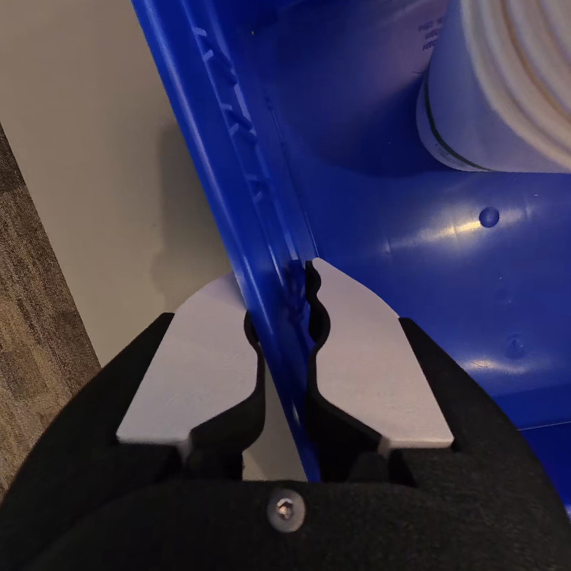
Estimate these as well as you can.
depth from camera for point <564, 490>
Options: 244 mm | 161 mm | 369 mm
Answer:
161 mm
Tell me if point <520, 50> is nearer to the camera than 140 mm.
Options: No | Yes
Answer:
Yes
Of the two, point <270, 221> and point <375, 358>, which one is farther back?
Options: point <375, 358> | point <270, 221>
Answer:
point <270, 221>
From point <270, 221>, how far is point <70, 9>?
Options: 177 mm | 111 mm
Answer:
177 mm
